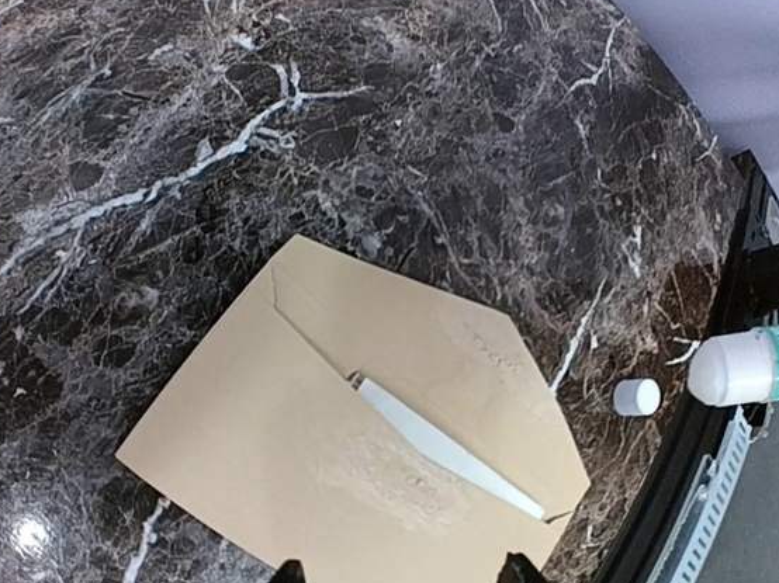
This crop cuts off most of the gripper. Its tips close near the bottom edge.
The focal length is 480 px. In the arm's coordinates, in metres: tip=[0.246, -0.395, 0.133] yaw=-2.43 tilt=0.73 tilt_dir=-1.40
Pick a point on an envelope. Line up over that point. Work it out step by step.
Envelope: at (260, 440)
Where the gripper would land: (288, 495)
Offset right in the picture ≈ -0.012 m
Offset up in the picture ≈ 0.025 m
Picture right, in the arm's axes = (cos(yaw), sin(yaw)) = (cos(-2.43), sin(-2.43)) = (-0.757, -0.653)
Picture up, in the arm's axes = (-sin(yaw), cos(yaw)) = (0.653, -0.757)
Move = offset right × picture right + offset up × picture up = -0.012 × (-0.757, -0.653) + 0.025 × (0.653, -0.757) = (0.025, -0.011) m
New position = tip + move = (0.246, -0.395) + (0.025, -0.011) = (0.271, -0.406) m
Length of the move = √(0.025² + (-0.011)²) = 0.027 m
Lined up before moving (within 0.02 m)? 0.027 ≥ 0.02, so no
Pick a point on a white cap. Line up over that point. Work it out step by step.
White cap: at (636, 398)
Where the gripper would land: (288, 495)
Offset right in the picture ≈ 0.208 m
Offset up in the picture ≈ 0.039 m
Picture right, in the arm's axes = (cos(yaw), sin(yaw)) = (cos(-2.43), sin(-2.43)) = (-0.757, -0.653)
Picture up, in the arm's axes = (-sin(yaw), cos(yaw)) = (0.653, -0.757)
Move = offset right × picture right + offset up × picture up = 0.208 × (-0.757, -0.653) + 0.039 × (0.653, -0.757) = (-0.132, -0.165) m
New position = tip + move = (0.246, -0.395) + (-0.132, -0.165) = (0.114, -0.560) m
Length of the move = √((-0.132)² + (-0.165)²) = 0.211 m
Lined up before moving (within 0.02 m)? 0.211 ≥ 0.02, so no
